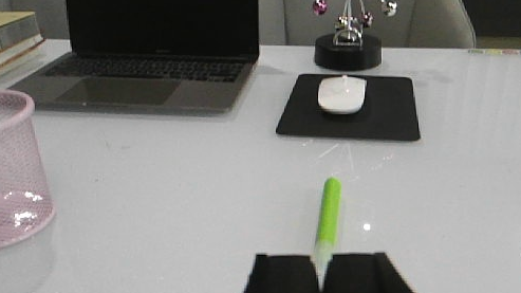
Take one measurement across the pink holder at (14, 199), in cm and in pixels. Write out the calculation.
Physical size ~ 12.2 cm
Opposite edges: (16, 91), (16, 241)
Size in the image = 241 - 91 = 150 px
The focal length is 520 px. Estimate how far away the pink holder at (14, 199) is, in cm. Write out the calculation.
Distance from the camera = focal length * physical size / size in the image = 520 * 12.2 / 150 = 42.3 cm
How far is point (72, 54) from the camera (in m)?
0.82
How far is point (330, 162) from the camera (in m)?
0.53
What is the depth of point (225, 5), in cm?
79.4
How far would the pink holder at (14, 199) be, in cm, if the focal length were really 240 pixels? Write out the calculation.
Distance from the camera = focal length * physical size / size in the image = 240 * 12.2 / 150 = 19.5 cm
